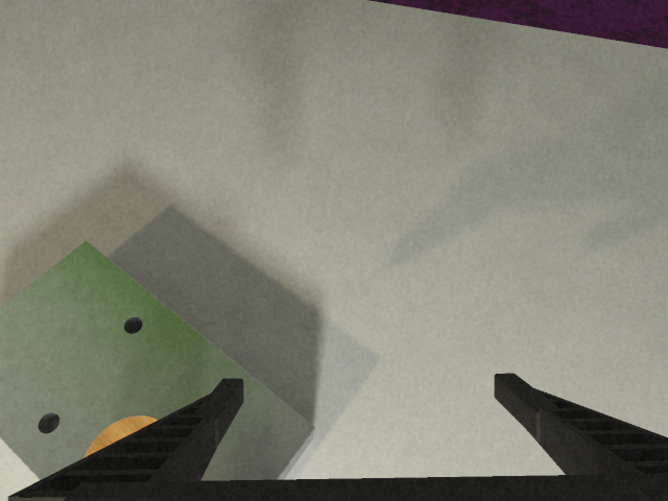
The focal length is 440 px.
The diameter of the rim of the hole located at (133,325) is 0.009 metres.
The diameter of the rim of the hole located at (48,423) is 0.009 metres.
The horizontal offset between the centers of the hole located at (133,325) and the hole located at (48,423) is 0.052 metres.
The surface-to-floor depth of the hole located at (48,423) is 0.009 metres.
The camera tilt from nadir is 31°.
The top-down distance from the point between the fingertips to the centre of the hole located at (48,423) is 0.132 metres.
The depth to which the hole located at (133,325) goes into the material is 0.014 metres.
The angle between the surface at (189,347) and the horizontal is 0°.
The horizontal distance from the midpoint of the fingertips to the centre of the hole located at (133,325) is 0.114 metres.
